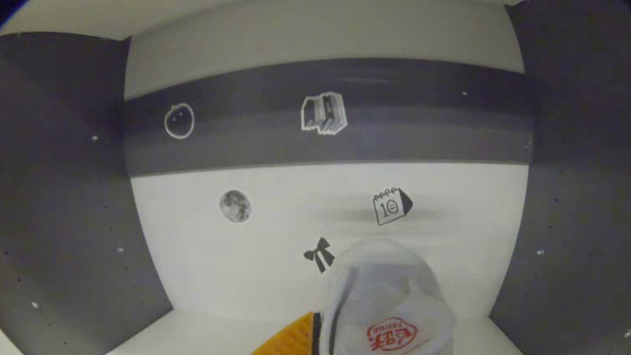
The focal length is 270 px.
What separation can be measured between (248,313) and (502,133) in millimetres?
426

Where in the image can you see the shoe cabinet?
[40, 197]

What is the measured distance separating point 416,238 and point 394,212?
45 millimetres

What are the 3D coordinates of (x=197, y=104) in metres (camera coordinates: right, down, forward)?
(-0.137, -0.101, 0.280)

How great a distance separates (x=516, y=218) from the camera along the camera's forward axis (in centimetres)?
25.0

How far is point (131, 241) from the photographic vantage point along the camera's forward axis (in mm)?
293

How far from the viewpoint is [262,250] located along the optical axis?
30.3 cm

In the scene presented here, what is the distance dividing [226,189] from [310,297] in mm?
186

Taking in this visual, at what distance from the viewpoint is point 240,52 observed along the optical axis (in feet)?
0.865

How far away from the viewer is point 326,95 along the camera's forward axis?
26.2 cm

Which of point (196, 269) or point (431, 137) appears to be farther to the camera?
point (196, 269)

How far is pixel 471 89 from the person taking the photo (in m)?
0.236

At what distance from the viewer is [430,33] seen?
0.231 meters

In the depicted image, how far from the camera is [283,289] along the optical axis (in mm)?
311

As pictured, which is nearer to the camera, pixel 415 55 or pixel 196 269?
pixel 415 55

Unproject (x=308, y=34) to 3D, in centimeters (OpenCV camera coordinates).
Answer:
(-0.8, -17.9, 25.1)

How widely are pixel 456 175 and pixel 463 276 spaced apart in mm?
148
